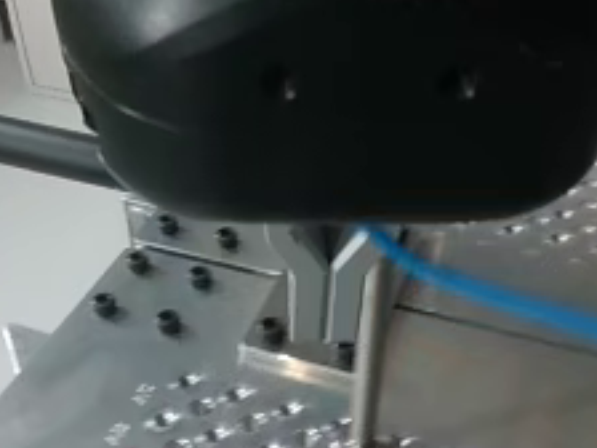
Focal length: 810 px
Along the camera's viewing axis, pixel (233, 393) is 29.5 centimeters out.
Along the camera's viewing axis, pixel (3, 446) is 27.4 centimeters out.
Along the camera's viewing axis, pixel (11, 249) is 145.2 centimeters out.
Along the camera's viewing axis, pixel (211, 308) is 33.3 centimeters out.
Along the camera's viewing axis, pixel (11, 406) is 28.9 centimeters out.
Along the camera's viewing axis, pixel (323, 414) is 28.8 centimeters out.
